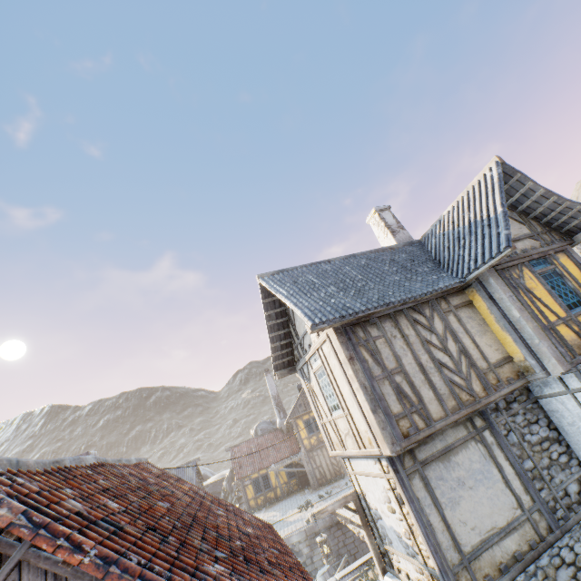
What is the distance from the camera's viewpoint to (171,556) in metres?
2.96

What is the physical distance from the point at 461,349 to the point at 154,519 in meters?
7.56

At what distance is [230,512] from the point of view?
724 cm

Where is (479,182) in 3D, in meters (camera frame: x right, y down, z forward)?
(6.20, -3.55, 9.52)

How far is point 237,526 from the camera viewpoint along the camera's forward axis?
5977mm

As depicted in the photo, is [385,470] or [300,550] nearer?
[385,470]

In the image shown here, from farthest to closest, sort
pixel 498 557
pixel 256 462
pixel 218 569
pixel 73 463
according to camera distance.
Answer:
pixel 256 462, pixel 498 557, pixel 73 463, pixel 218 569

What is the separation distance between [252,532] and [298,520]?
52.9 feet

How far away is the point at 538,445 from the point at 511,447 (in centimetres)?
85

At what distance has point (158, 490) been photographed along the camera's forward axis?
555 centimetres

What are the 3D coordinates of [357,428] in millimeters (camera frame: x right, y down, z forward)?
(1674, 3451, 7289)

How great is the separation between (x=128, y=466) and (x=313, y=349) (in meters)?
5.34

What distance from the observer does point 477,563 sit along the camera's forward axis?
595 centimetres

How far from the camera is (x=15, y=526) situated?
2.30m

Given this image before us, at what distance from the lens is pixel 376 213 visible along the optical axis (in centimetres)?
1330

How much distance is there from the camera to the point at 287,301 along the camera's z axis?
26.3 feet

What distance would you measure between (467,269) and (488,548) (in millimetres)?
6431

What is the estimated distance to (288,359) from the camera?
35.7 feet

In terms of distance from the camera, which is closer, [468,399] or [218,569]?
[218,569]

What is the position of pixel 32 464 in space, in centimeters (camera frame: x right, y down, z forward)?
(-310, 209, 348)

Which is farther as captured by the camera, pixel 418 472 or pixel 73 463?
pixel 418 472

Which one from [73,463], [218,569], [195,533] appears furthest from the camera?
[73,463]

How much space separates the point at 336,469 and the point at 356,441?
22.0 m
